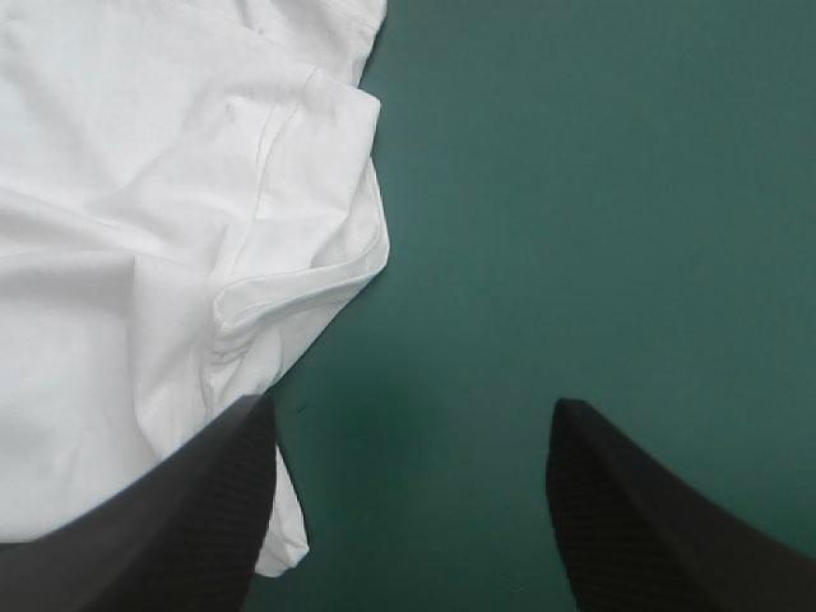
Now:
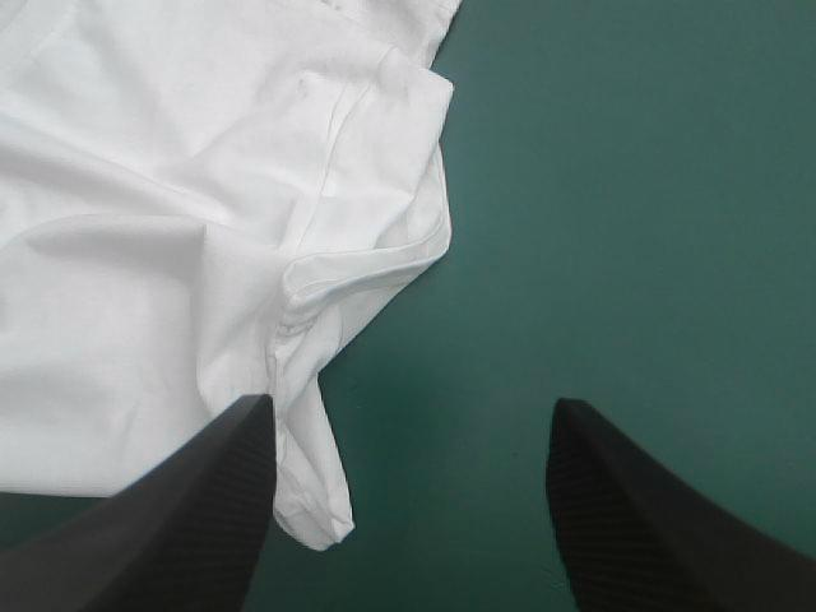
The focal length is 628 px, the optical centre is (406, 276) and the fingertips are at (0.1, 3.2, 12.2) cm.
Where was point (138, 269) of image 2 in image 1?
[71, 306]
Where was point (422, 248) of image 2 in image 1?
[360, 264]
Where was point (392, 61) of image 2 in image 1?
[317, 81]
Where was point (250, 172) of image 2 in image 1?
[180, 200]
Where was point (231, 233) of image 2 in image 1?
[162, 264]
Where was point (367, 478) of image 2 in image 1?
[321, 499]
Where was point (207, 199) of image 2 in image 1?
[136, 230]
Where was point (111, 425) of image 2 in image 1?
[53, 466]
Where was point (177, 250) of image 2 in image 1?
[109, 284]
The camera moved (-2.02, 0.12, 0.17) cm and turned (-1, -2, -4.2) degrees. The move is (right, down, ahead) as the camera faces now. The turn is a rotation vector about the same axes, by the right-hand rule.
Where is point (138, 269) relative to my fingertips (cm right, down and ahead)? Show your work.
In image 1: (71, 306)
Lens distortion: small
Without the rotation = (71, 306) rotated by (1, 2, 4.2) degrees = (98, 271)
Disparity in x = 98 - 138 = -40 px
Pixels from centre = 98 - 406 = -308 px
Depth = (focal length * move right - pixels from centre * move ahead) / disparity = (628 * (-2.02) - (-308) * 0.17) / (-40) = (-1268.56 - (-52.36)) / (-40) = -1216.2 / (-40) = 30.4 cm
Right of the camera = (x - centre x) * depth / focal length = (138 - 406) * 30.4 / 628 = -13.0 cm
Down from the camera = (y - centre y) * depth / focal length = (269 - 276) * 30.4 / 628 = -0.3 cm
Offset = (right, down, depth) - fingertips = (-13.0, -0.3, 30.4) - (0.1, 3.2, 12.2) = (-13.1, -3.5, 18.2) cm
Between the fingers? no
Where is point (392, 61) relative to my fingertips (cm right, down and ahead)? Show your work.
In image 1: (317, 81)
Lens distortion: small
Without the rotation = (317, 81) rotated by (1, 2, 4.2) degrees = (354, 65)
Disparity in x = 354 - 392 = -38 px
Pixels from centre = 354 - 406 = -52 px
Depth = (focal length * move right - pixels from centre * move ahead) / disparity = (628 * (-2.02) - (-52) * 0.17) / (-38) = (-1268.56 - (-8.84)) / (-38) = -1259.72 / (-38) = 33.2 cm
Right of the camera = (x - centre x) * depth / focal length = (392 - 406) * 33.2 / 628 = -0.7 cm
Down from the camera = (y - centre y) * depth / focal length = (61 - 276) * 33.2 / 628 = -11.4 cm
Offset = (right, down, depth) - fingertips = (-0.7, -11.4, 33.2) - (0.1, 3.2, 12.2) = (-0.8, -14.6, 21.0) cm
Between the fingers? no
